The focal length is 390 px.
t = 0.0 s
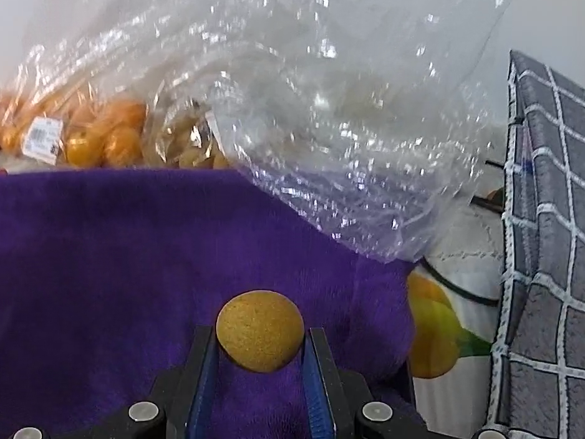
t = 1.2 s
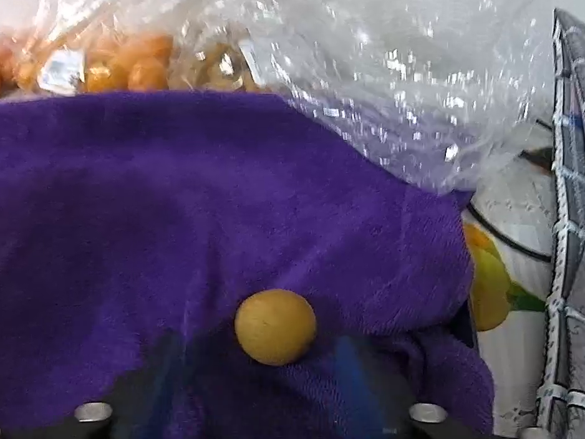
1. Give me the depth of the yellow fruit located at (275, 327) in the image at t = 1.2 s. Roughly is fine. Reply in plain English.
I'd estimate 121mm.
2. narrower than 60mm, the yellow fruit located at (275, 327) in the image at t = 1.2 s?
Yes.
